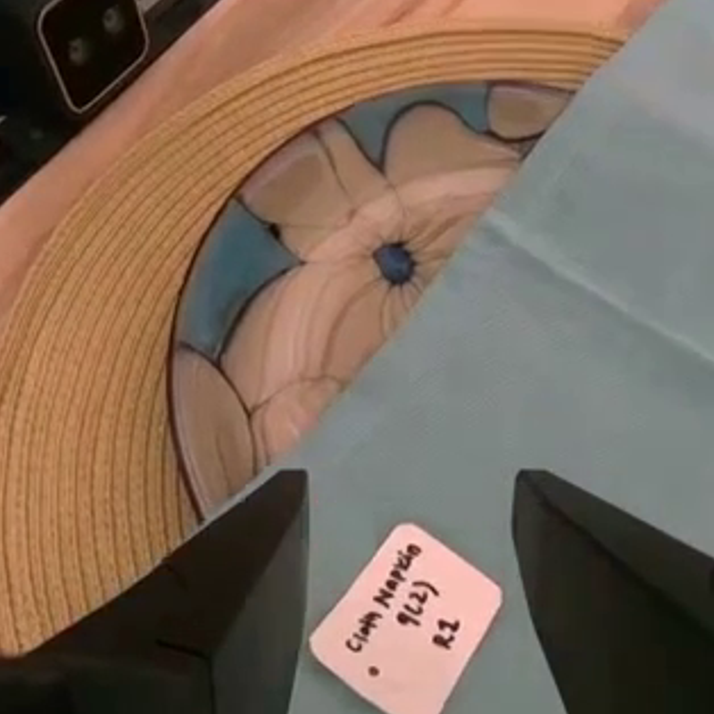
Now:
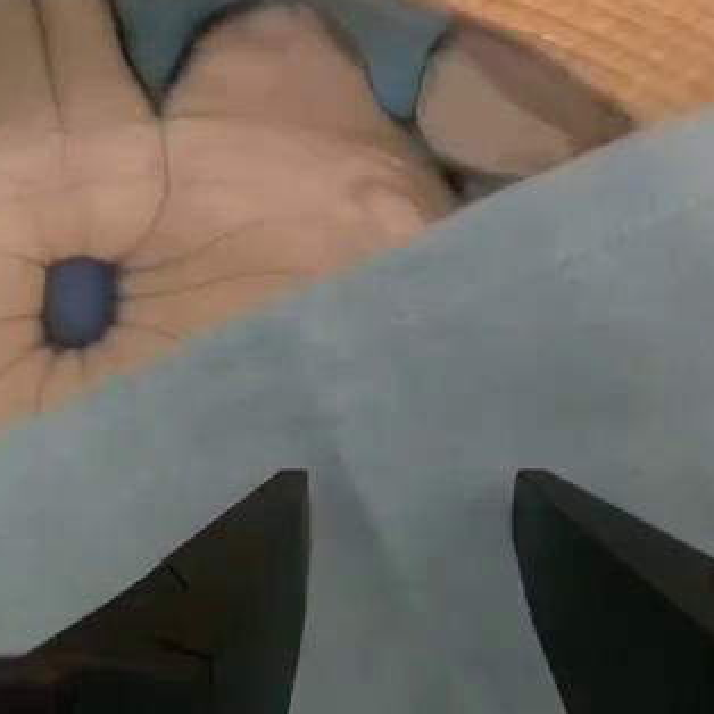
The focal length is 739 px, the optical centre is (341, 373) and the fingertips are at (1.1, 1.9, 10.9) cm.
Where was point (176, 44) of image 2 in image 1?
[381, 140]
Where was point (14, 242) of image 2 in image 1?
[353, 252]
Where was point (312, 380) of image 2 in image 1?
[519, 244]
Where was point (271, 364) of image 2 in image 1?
[498, 246]
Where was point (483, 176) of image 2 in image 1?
[529, 138]
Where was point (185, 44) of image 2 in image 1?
[385, 139]
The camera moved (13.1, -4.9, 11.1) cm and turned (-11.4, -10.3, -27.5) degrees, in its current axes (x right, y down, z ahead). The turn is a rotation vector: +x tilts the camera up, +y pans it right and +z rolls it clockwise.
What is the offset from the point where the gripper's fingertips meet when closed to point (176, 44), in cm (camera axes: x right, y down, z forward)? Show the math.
Same point in image 1: (381, 140)
Lens distortion: small
With the camera's turn undone = (381, 140) rotated by (11.4, 10.3, 27.5) degrees = (677, 43)
Shift in x = 677 - 176 = 501 px
Pixels from centre = 677 - 341 = 336 px
Depth = (focal length * move right - pixels from centre * move ahead) / shift = (739 * 13.1 - 336 * 11.1) / 501 = (9680.9 - 3729.6) / 501 = 5951.3 / 501 = 11.9 cm
Right of the camera = (x - centre x) * depth / focal length = (176 - 341) * 11.9 / 739 = -2.7 cm
Down from the camera = (y - centre y) * depth / focal length = (44 - 373) * 11.9 / 739 = -5.3 cm
Offset = (right, down, depth) - fingertips = (-2.7, -5.3, 11.9) - (1.1, 1.9, 10.9) = (-3.8, -7.2, 1.0) cm
Between the fingers? no
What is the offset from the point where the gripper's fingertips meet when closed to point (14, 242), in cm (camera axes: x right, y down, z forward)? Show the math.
Same point in image 1: (353, 252)
Lens distortion: small
With the camera's turn undone = (353, 252) rotated by (11.4, 10.3, 27.5) degrees = (583, 148)
Shift in x = 583 - 14 = 569 px
Pixels from centre = 583 - 341 = 242 px
Depth = (focal length * move right - pixels from centre * move ahead) / shift = (739 * 13.1 - 242 * 11.1) / 569 = (9680.9 - 2686.2) / 569 = 6994.7 / 569 = 12.3 cm
Right of the camera = (x - centre x) * depth / focal length = (14 - 341) * 12.3 / 739 = -5.4 cm
Down from the camera = (y - centre y) * depth / focal length = (242 - 373) * 12.3 / 739 = -2.2 cm
Offset = (right, down, depth) - fingertips = (-5.4, -2.2, 12.3) - (1.1, 1.9, 10.9) = (-6.5, -4.1, 1.4) cm
Between the fingers? no
